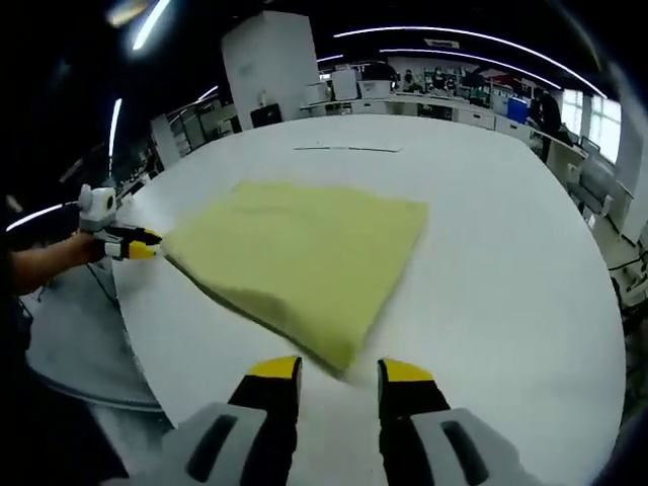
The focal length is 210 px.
I need to know which of point (170, 318) and point (310, 362) is farther from the camera.
A) point (170, 318) B) point (310, 362)
Answer: A) point (170, 318)
I need to know which of point (494, 128) and point (196, 128) is farther from the camera.
A) point (494, 128) B) point (196, 128)
Answer: B) point (196, 128)
I need to know which of point (449, 134) and point (415, 99) is farther from the camera.
A) point (415, 99) B) point (449, 134)
Answer: A) point (415, 99)
distance from camera to point (477, 415)?
A) 52 mm B) 88 mm
Answer: B) 88 mm
Distance from point (494, 128) to point (170, 318)?
A) 559 mm B) 2500 mm C) 1182 mm D) 264 mm
Answer: B) 2500 mm
